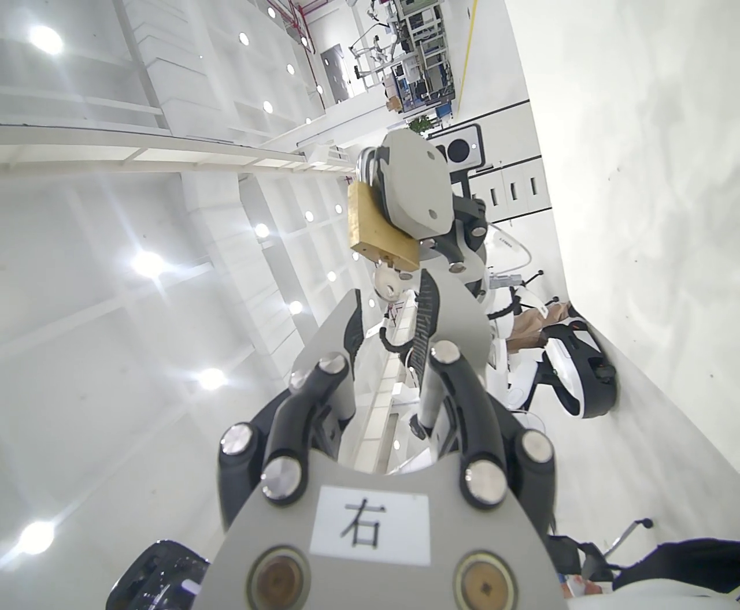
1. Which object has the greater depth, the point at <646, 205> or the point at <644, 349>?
the point at <644, 349>
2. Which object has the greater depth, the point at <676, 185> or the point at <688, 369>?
the point at <688, 369>
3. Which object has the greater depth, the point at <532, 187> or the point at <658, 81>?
the point at <532, 187>
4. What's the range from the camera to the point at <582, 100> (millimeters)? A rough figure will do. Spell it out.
three hundred six millimetres
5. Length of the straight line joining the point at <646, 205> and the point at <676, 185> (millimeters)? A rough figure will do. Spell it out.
forty-eight millimetres
